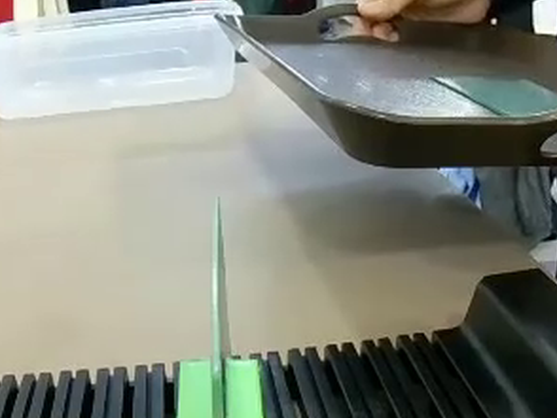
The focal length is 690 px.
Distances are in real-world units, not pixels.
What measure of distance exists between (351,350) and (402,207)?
192mm

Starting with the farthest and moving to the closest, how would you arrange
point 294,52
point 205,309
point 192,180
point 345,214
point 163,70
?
1. point 163,70
2. point 294,52
3. point 192,180
4. point 345,214
5. point 205,309

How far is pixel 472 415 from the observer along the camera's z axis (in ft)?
0.77

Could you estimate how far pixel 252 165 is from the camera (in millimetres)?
553

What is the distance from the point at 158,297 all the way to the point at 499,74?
1.090 feet

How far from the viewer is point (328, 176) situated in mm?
516

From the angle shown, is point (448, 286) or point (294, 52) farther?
point (294, 52)

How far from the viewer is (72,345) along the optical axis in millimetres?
300

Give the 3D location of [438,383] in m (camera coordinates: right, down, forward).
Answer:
(0.063, 0.067, 0.255)

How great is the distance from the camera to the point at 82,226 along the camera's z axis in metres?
0.44

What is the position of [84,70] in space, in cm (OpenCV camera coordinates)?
(-21.9, -15.8, 74.4)

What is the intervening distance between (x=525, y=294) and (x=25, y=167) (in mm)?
456

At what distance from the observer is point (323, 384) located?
25.6 centimetres

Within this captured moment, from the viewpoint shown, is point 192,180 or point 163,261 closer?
point 163,261

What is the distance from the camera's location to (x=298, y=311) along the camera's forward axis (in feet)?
1.07

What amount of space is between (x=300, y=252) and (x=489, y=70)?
0.26 m

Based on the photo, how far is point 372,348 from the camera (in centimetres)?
27.9
